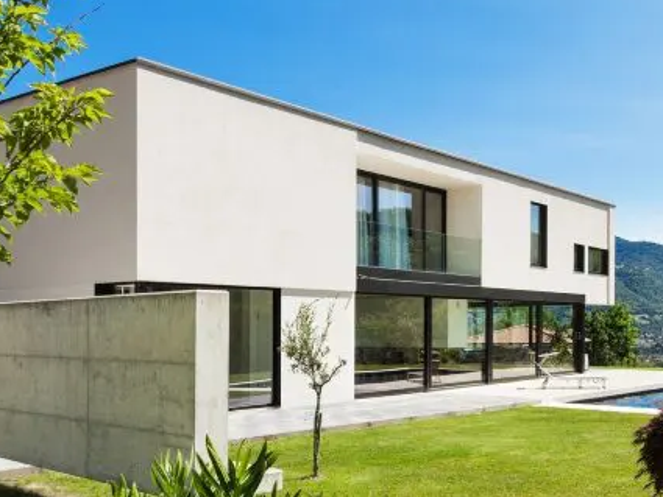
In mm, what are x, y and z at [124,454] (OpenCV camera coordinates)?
(-1934, 1978, 7805)

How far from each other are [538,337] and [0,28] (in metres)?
25.3

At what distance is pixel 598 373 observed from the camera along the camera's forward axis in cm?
2913

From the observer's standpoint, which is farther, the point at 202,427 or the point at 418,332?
the point at 418,332

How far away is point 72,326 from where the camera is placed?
8704 mm

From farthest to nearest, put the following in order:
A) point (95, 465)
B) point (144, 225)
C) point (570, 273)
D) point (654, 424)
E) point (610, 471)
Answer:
1. point (570, 273)
2. point (144, 225)
3. point (610, 471)
4. point (95, 465)
5. point (654, 424)

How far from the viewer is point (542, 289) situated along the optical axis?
89.9 ft

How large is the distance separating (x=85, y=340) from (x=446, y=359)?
17.2 metres

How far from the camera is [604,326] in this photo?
114ft

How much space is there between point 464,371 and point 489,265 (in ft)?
11.6

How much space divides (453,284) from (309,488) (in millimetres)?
14044

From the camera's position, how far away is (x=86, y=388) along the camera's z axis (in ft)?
27.5

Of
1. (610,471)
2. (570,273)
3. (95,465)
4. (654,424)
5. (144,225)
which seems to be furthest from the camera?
(570,273)

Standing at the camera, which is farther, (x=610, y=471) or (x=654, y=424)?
(x=610, y=471)

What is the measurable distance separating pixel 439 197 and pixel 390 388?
22.4 feet

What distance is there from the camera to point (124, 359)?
25.9 ft

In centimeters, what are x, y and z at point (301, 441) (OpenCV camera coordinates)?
(-48, 334, 1356)

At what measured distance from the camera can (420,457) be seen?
38.3ft

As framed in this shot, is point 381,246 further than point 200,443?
Yes

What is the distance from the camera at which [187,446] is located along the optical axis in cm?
701

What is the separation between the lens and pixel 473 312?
25690mm

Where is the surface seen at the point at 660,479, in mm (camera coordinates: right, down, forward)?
(2968, 2097, 6590)

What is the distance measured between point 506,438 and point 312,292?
23.3 feet
